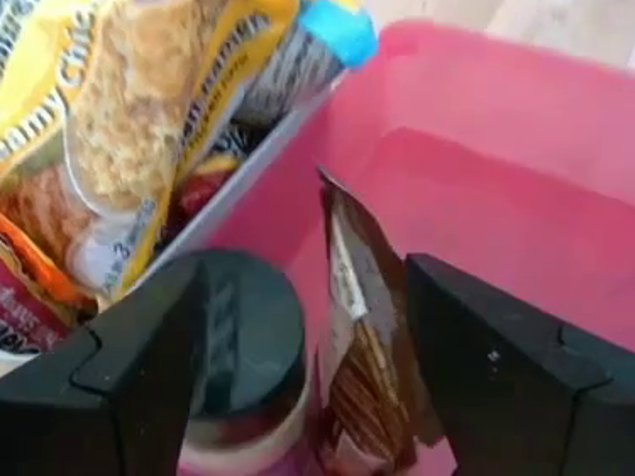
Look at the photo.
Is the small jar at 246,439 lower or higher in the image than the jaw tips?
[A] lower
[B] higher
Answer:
A
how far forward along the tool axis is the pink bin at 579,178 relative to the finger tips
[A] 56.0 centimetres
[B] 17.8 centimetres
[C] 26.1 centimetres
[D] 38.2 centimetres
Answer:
B
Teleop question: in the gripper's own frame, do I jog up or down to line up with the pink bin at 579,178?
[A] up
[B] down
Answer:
B
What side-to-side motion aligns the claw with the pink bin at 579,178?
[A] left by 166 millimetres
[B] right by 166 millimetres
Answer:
B
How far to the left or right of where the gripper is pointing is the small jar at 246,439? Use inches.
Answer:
Left by 0.4 inches.
